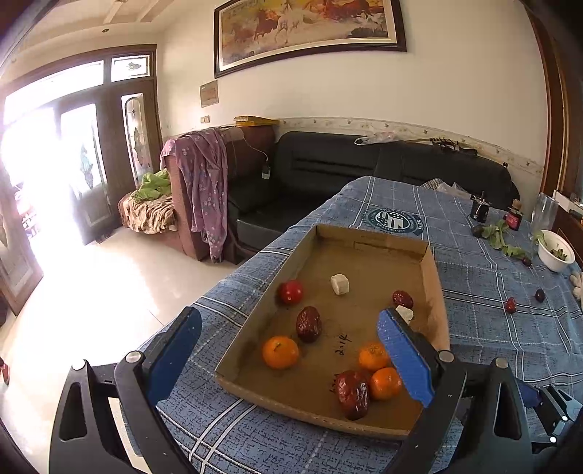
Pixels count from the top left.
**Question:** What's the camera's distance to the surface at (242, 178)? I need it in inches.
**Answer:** 61.2 inches

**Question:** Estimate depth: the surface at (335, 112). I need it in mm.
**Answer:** 1527 millimeters

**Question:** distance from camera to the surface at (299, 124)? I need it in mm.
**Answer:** 1725 millimeters

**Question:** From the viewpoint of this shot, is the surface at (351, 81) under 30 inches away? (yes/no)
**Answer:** no

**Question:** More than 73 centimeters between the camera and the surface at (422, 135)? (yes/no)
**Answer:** yes

